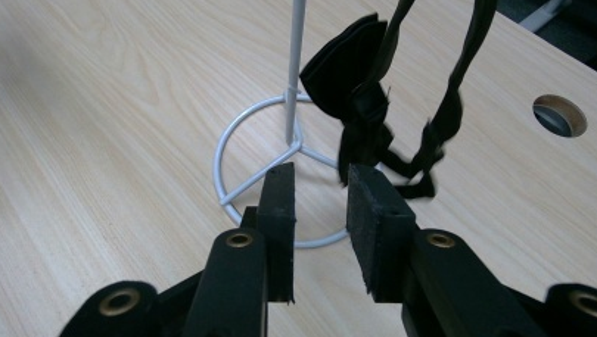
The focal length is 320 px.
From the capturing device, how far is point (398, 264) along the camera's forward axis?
77mm

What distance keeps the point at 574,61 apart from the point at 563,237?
0.205 metres

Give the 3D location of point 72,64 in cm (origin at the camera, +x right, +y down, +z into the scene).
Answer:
(-21.3, -9.9, 29.8)

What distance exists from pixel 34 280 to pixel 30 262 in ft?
0.045

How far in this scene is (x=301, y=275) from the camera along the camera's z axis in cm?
22.6

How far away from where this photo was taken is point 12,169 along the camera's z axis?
24.8 cm

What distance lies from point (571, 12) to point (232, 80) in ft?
5.618

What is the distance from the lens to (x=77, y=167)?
0.252 m

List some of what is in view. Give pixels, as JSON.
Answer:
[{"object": "black strap", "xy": [366, 97]}]

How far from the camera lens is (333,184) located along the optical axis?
25.9 cm

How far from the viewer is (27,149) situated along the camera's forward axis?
25.6cm

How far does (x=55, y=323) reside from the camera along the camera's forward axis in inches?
8.00

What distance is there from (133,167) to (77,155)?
48mm

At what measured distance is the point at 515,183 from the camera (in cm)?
26.9

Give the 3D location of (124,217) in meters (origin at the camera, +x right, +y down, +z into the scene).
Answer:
(-0.130, 0.036, 0.237)

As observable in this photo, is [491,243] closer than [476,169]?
Yes

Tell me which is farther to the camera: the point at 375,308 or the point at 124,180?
the point at 124,180

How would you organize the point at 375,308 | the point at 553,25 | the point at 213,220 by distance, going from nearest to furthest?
the point at 375,308 < the point at 213,220 < the point at 553,25
